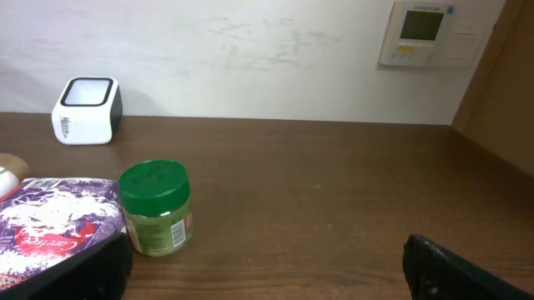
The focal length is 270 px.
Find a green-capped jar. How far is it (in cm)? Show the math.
Position in the image: (154, 182)
Edge pixels: (149, 160), (165, 254)
Size in the image = √((165 - 149)² + (254 - 160)²) = 95 px
Real size ≈ 10.0 cm
Depth = focal length × real size / size in the image = 270 × 10.0 / 95 = 28.4 cm
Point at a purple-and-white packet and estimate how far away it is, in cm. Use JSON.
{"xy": [60, 212], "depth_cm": 25.0}
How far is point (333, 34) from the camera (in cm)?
56.9
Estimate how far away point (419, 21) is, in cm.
57.1
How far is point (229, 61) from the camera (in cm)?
57.3
